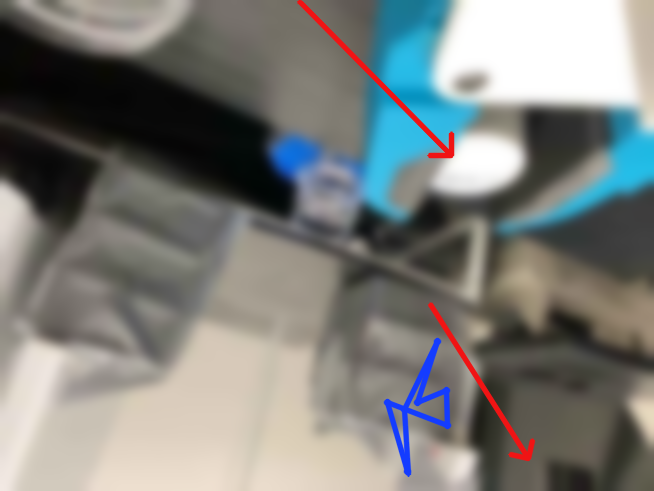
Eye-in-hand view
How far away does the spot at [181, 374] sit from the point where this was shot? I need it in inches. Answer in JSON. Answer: {"value_in": 30.7}
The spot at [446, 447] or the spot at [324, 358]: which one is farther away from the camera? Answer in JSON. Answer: {"value": "spot at [324, 358]"}
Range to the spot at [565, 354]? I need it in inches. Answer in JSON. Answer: {"value_in": 14.6}
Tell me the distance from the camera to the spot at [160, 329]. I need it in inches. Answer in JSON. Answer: {"value_in": 10.2}
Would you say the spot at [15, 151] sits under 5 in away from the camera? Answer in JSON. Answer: {"value": false}
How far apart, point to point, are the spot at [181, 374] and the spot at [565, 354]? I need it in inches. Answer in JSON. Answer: {"value_in": 24.5}
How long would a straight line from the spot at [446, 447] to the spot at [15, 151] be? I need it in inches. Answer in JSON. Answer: {"value_in": 14.0}
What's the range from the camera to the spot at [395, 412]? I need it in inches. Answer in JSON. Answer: {"value_in": 12.8}
